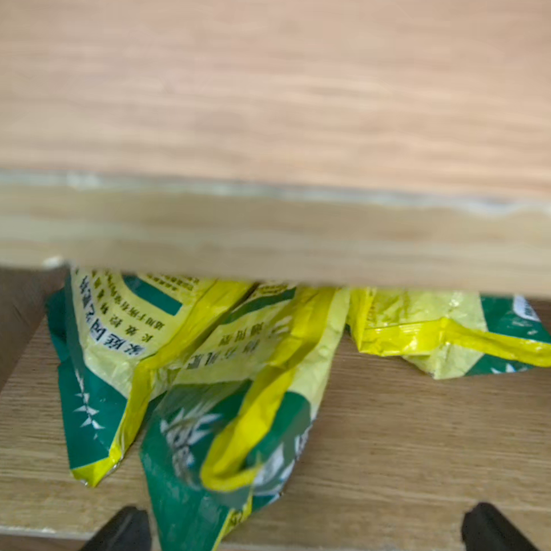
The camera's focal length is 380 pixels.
Q1. Do you know how far the fingertips are from the yellow-and-green fertilizer bag located at (230, 410) in centimetres? Roughly is fine. Just the number.
A1. 3

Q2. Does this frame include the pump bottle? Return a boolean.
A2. False

